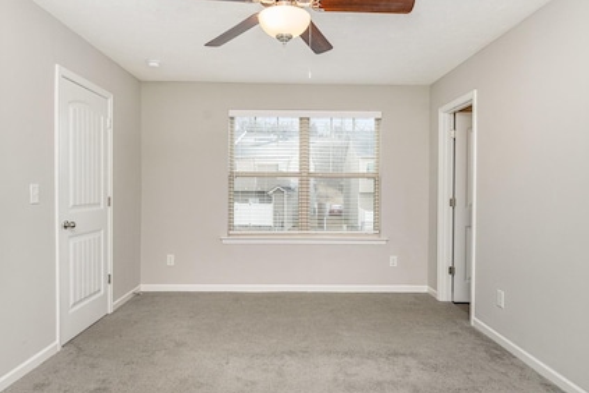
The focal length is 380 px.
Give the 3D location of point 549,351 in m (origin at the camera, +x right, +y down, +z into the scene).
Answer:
(1.64, 1.00, 2.44)

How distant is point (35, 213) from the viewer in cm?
250

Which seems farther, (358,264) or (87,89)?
(358,264)

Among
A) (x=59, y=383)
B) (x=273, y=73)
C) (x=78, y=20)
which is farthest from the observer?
(x=273, y=73)

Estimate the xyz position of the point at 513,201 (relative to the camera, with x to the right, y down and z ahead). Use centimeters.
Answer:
(163, 4, 284)

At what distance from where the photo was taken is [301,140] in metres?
4.46

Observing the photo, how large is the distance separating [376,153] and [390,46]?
151 centimetres

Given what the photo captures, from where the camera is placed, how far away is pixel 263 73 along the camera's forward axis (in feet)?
13.0

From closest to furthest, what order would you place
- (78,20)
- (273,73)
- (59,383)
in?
(59,383), (78,20), (273,73)

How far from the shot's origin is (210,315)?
356 centimetres

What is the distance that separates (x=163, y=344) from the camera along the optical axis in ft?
9.51

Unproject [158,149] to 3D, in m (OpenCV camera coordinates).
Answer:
(-1.59, -0.54, 4.34)

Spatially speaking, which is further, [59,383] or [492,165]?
[492,165]

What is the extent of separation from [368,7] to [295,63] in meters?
1.76

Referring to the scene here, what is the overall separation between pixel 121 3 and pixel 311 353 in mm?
2759

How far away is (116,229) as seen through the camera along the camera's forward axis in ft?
12.2

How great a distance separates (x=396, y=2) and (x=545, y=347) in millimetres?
2335

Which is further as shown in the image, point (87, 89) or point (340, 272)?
point (340, 272)

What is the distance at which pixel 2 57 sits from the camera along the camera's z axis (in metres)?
2.20

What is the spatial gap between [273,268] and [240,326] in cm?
117

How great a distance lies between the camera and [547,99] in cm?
247

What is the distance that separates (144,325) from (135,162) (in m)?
1.82

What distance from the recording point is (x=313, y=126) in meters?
4.47
